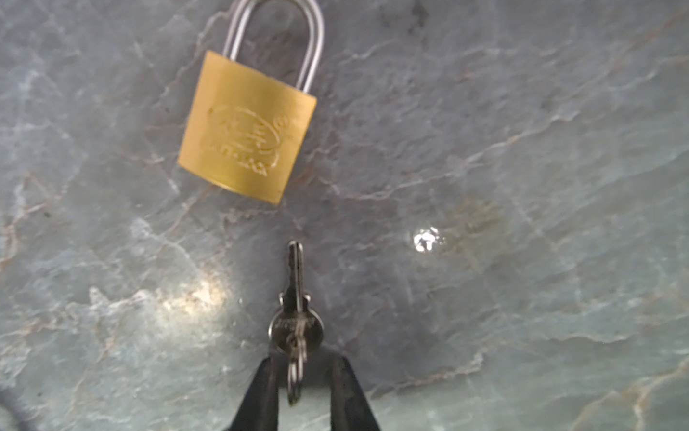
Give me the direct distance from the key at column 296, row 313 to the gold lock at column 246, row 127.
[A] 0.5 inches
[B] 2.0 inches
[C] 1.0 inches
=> [B] 2.0 inches
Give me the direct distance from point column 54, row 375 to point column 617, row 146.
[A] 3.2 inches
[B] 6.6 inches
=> [B] 6.6 inches
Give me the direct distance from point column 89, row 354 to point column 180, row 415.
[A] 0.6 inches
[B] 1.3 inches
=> [B] 1.3 inches
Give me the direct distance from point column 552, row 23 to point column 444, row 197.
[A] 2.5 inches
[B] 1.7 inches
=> [B] 1.7 inches
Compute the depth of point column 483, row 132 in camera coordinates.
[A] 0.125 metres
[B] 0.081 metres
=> [B] 0.081 metres
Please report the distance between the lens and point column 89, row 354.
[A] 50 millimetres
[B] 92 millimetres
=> [B] 92 millimetres
